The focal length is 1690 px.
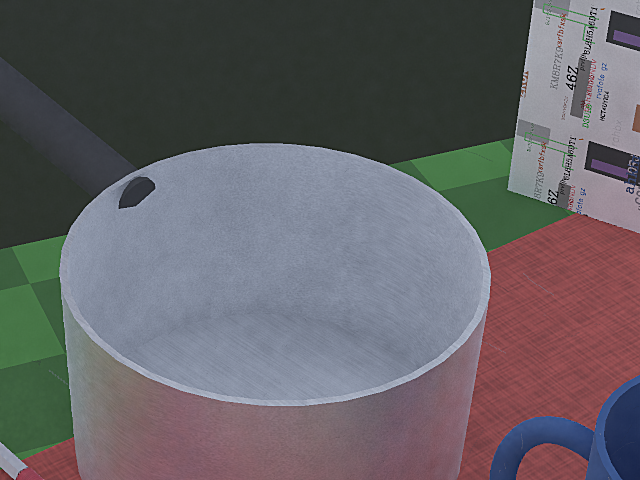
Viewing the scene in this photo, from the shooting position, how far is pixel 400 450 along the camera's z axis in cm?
63.7

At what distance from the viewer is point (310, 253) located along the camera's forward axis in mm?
765

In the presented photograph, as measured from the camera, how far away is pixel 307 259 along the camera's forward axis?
30.21 inches

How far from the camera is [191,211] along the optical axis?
743 mm

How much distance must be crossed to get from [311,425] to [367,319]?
0.169 meters

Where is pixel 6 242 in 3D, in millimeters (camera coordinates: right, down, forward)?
(-229, 2, 1238)

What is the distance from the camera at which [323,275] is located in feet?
2.527

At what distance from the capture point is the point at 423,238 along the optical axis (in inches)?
28.59

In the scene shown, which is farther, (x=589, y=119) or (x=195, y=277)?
(x=589, y=119)

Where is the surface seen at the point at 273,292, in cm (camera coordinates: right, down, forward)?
(-2.1, 2.4, 78.0)

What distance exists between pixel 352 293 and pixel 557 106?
0.511 feet

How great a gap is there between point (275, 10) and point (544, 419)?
66.7 cm

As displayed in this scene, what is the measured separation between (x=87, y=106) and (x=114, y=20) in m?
0.069

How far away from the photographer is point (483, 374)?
2.512 ft

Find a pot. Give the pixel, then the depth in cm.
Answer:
(260,310), 78.5 cm

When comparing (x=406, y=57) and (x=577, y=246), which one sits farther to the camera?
(x=406, y=57)

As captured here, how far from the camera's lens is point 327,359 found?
0.762m

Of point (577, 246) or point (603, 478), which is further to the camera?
point (577, 246)
